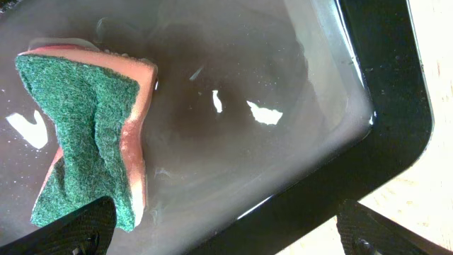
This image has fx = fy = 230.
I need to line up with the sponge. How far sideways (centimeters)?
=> left by 5.7
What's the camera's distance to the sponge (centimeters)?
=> 9.5
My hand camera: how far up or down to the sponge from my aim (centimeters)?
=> up by 4.6
